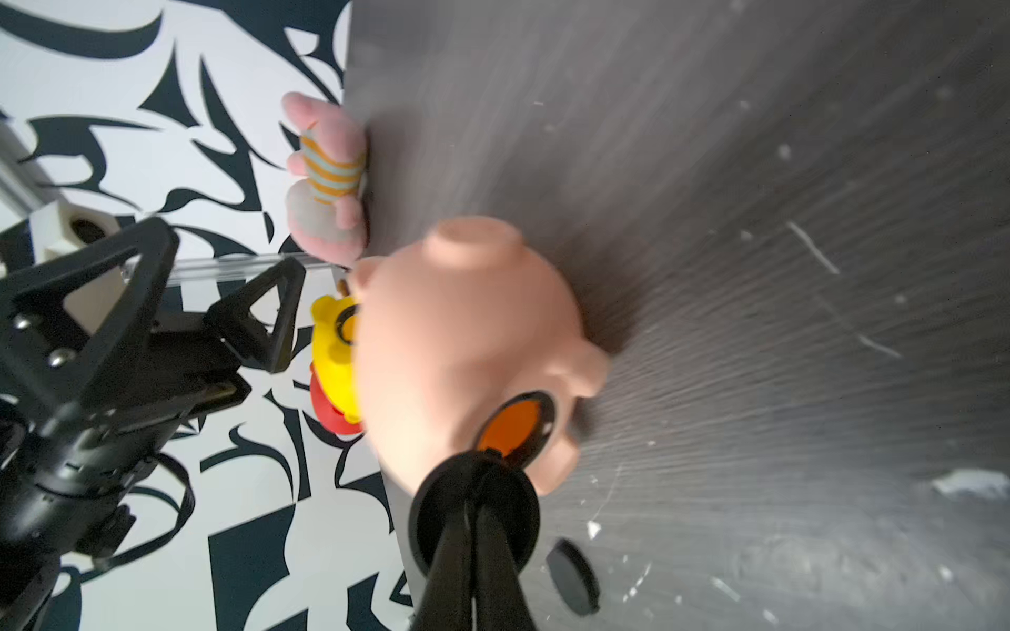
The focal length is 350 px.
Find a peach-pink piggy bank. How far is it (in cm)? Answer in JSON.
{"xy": [475, 356], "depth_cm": 12.1}
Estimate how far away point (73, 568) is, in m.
0.534
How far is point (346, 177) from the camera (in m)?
0.409
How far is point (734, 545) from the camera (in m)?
0.124
